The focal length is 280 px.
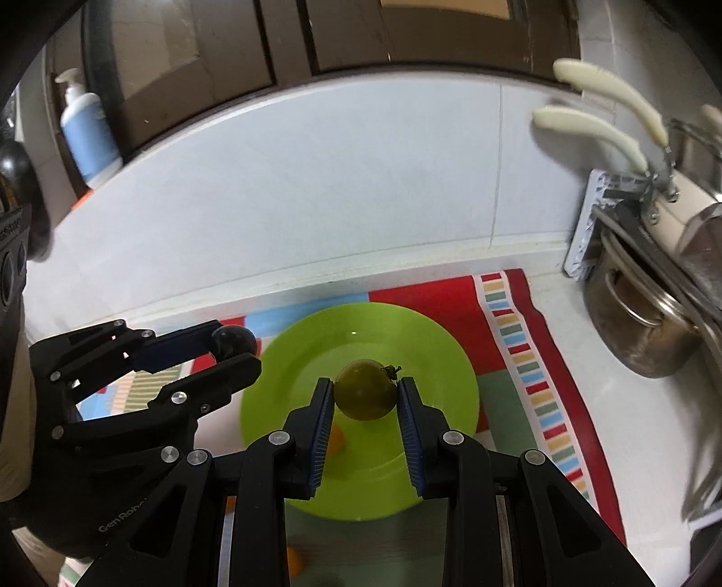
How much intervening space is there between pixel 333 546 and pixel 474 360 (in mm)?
215

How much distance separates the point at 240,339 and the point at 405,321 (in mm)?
185

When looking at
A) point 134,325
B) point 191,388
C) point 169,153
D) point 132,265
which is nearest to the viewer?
point 191,388

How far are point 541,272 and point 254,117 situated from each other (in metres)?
0.382

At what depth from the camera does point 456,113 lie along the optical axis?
0.648 feet

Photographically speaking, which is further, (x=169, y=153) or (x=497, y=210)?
(x=497, y=210)

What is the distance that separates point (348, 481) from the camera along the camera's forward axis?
19.0cm

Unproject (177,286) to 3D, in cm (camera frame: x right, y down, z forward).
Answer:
(-24.6, -3.2, 30.3)

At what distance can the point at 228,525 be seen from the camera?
0.163 m

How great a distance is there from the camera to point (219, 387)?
4.23 inches

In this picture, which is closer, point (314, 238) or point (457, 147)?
point (457, 147)

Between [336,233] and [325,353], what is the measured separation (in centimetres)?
12.6

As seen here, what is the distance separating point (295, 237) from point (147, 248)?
0.194 meters

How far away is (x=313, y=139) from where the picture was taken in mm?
210

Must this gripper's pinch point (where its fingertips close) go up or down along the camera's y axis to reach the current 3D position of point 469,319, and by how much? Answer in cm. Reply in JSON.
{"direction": "up", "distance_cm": 2.7}

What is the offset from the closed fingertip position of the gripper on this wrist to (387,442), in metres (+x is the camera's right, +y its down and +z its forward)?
(0.017, 0.073, 0.084)

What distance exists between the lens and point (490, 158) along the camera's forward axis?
230 mm

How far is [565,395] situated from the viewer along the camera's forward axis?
0.696 feet

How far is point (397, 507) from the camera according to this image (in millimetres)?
163

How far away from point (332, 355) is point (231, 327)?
0.154 m

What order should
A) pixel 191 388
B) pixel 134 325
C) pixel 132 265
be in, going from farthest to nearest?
pixel 134 325 → pixel 132 265 → pixel 191 388

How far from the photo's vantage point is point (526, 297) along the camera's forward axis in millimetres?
294

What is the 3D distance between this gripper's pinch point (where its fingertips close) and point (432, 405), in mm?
121

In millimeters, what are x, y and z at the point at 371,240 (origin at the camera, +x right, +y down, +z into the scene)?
(6, -75, 293)

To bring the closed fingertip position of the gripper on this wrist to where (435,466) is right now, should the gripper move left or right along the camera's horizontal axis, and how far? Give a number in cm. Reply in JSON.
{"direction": "right", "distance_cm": 1.9}

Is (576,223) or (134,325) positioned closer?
(576,223)

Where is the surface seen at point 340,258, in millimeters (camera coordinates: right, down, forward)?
(-28, -58, 305)
